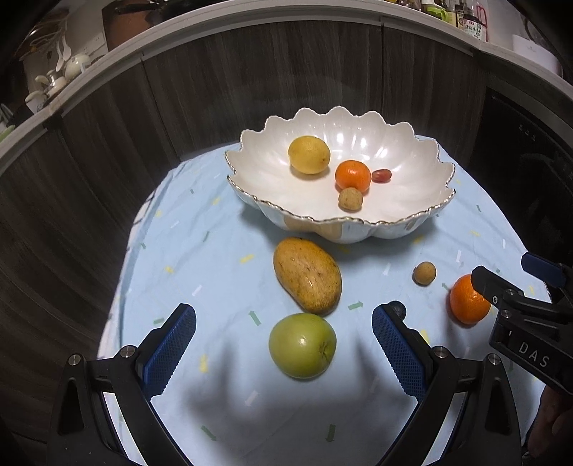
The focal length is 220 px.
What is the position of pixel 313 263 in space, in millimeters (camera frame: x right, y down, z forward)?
(25, 16, 179)

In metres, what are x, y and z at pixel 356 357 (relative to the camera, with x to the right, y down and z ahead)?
(0.057, 0.090, 0.151)

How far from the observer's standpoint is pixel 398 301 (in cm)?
16.7

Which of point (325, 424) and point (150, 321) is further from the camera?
point (150, 321)

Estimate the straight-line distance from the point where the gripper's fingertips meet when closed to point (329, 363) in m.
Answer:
0.059

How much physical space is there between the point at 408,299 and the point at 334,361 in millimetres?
88

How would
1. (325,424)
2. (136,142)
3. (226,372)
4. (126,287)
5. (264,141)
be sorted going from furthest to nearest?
(136,142) > (264,141) > (126,287) > (226,372) > (325,424)

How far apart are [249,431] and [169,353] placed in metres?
0.107

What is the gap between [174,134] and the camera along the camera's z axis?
48.5 centimetres

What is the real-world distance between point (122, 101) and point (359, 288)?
66.2 centimetres

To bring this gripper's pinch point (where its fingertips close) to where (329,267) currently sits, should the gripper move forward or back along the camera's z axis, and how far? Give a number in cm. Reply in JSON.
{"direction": "forward", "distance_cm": 4.7}

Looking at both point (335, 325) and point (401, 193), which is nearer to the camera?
point (335, 325)

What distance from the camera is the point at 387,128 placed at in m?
0.290

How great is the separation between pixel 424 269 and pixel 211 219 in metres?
0.246

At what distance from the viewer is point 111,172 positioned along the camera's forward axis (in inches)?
20.36

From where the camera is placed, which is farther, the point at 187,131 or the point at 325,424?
the point at 187,131

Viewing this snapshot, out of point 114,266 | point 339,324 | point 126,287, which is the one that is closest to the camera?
point 339,324

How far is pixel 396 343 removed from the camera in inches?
3.12

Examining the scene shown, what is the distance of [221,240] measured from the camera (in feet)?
0.792

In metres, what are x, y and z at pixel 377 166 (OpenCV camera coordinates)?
(0.143, -0.117, 0.299)

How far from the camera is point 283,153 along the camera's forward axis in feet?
1.034

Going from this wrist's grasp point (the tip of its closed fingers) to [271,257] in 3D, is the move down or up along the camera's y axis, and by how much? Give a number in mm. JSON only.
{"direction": "up", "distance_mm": 21}

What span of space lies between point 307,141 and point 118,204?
0.713 meters

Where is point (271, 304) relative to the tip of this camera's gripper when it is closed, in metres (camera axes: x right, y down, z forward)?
(-0.010, 0.018, 0.059)

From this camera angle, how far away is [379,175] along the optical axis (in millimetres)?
266

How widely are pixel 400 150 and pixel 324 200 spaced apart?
156 mm

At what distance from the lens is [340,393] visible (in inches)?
5.25
